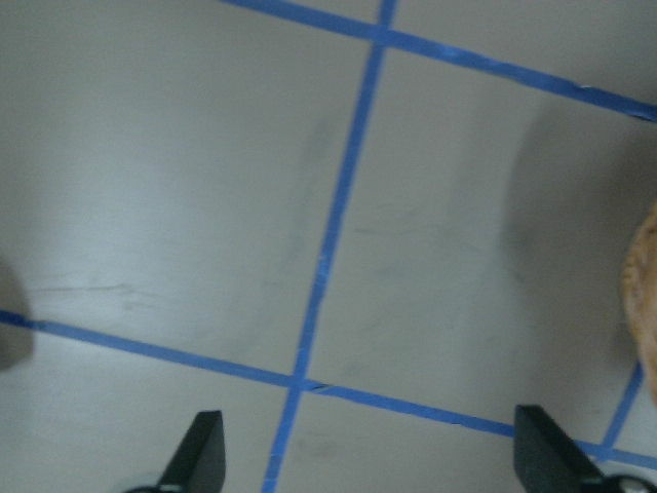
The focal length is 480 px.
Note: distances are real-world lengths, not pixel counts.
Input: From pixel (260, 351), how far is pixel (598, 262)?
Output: About 237 millimeters.
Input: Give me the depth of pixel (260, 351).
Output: About 331 millimeters.
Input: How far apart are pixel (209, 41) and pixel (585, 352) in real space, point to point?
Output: About 323 millimeters.
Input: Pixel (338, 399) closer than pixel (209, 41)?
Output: No.
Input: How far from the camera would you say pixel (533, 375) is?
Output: About 339 millimeters.
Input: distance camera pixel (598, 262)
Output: About 319 millimeters.
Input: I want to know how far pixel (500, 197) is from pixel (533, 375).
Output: About 131 millimeters.
